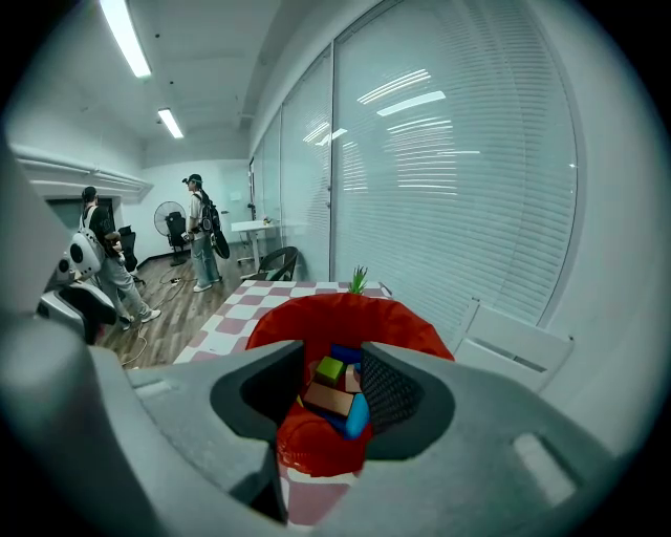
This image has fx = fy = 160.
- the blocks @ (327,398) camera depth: 16.5 centimeters
